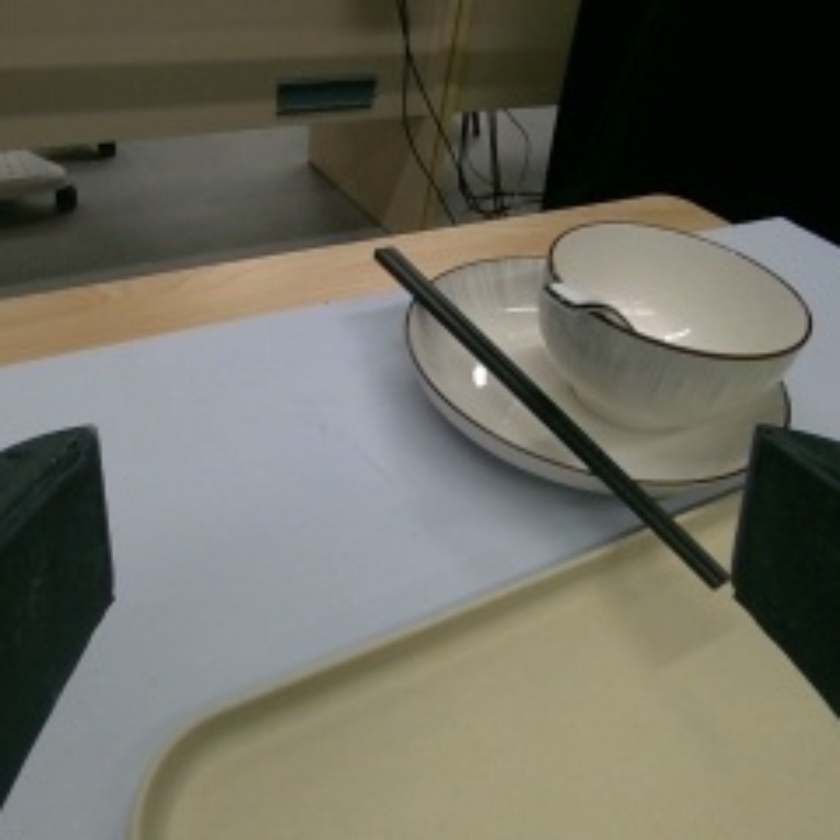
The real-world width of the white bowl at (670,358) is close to 102 millimetres.
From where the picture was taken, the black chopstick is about 375 millimetres away.
